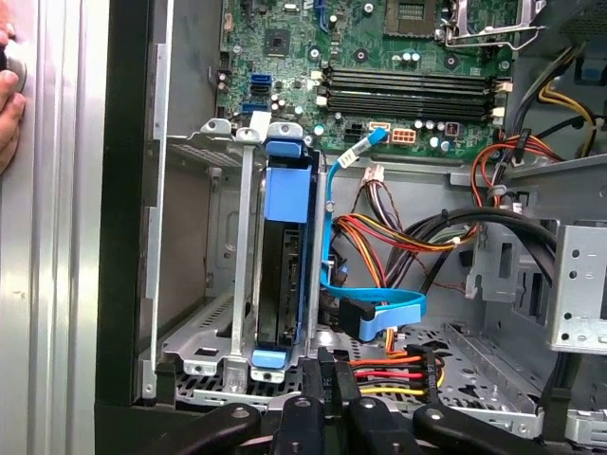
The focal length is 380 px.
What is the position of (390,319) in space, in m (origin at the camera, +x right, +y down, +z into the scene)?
(0.035, 0.035, 0.150)

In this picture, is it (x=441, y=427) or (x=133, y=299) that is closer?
(x=441, y=427)

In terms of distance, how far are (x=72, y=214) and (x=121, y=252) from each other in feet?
0.75

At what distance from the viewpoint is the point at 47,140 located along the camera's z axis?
1.157ft

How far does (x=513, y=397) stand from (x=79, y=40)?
445 mm

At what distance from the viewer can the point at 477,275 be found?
0.28 meters

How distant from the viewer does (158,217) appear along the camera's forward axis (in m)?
0.18

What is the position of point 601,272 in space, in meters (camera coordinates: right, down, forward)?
(0.142, 0.019, 0.176)

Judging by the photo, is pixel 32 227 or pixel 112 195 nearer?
pixel 112 195

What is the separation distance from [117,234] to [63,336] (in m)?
0.26

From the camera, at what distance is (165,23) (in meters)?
0.17

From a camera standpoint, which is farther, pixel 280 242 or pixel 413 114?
pixel 413 114

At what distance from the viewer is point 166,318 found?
0.24 metres

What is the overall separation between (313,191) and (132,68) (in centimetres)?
10.3

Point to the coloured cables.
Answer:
[400,375]

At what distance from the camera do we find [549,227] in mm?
241

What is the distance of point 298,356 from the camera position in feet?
0.66

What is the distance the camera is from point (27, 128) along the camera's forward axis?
1.154ft
